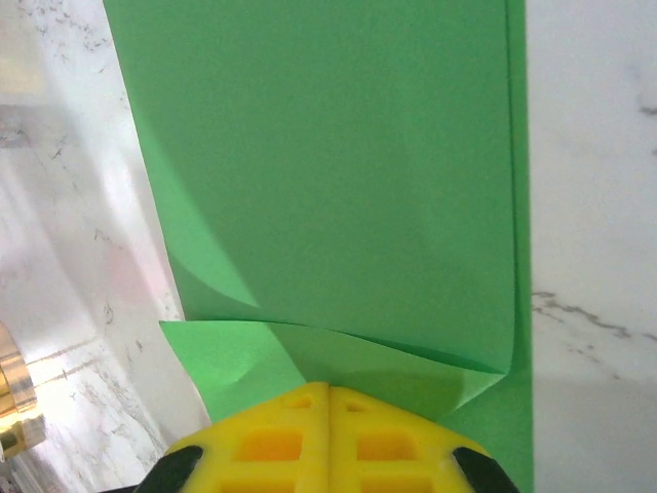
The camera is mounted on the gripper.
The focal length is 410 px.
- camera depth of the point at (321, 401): 3 inches
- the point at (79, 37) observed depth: 5 inches
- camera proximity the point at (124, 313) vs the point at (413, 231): the point at (413, 231)
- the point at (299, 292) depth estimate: 4 inches
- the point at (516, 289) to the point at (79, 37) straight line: 6 inches
